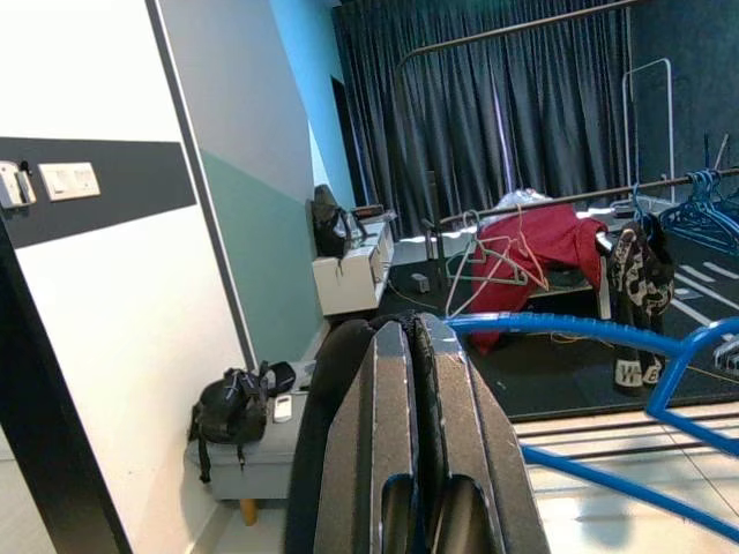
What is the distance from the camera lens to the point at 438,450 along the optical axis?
67 mm

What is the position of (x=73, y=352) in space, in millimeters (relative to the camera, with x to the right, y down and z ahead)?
(-593, 154, 929)

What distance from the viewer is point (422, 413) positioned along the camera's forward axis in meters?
0.076

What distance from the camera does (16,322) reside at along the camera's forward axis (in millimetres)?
861

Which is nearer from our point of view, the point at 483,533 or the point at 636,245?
the point at 483,533

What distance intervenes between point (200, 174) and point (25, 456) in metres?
0.908

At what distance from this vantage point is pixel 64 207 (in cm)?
96.6

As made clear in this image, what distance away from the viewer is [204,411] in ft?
3.936

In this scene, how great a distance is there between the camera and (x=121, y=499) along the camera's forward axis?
3.254 feet

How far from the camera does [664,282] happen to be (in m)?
1.020

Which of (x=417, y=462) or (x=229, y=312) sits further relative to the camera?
(x=229, y=312)

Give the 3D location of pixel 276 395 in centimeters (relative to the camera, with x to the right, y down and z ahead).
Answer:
(-27.1, 34.3, 133.9)

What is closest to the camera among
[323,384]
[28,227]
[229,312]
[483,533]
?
[483,533]

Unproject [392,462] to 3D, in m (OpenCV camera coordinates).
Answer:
(0.003, 0.025, 0.063)

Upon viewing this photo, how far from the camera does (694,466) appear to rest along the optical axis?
1.351 metres

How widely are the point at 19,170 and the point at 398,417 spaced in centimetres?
107.5

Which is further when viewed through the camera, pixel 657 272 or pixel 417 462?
pixel 657 272

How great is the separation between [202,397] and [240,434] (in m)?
0.161

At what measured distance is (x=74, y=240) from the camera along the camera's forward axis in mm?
976

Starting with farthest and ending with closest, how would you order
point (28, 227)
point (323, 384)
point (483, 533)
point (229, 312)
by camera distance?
point (229, 312) → point (28, 227) → point (323, 384) → point (483, 533)

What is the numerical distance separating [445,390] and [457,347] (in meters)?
0.012
